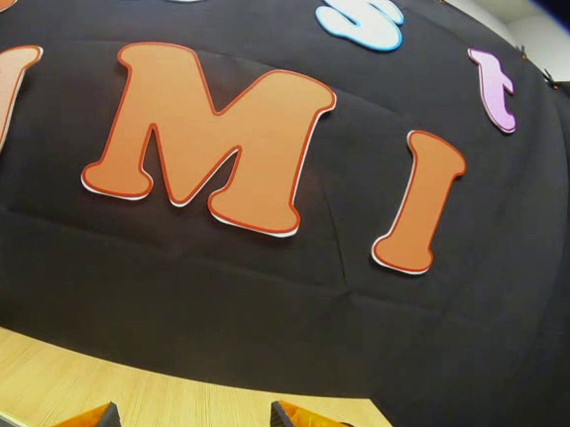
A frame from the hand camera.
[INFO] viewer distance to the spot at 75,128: 42.3 cm
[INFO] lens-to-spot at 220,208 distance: 48.5 cm
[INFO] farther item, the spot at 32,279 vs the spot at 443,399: the spot at 443,399
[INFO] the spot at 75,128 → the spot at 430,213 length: 65.5 cm
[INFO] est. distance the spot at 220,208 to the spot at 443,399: 85.9 cm
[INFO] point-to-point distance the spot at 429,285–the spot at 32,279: 79.3 cm
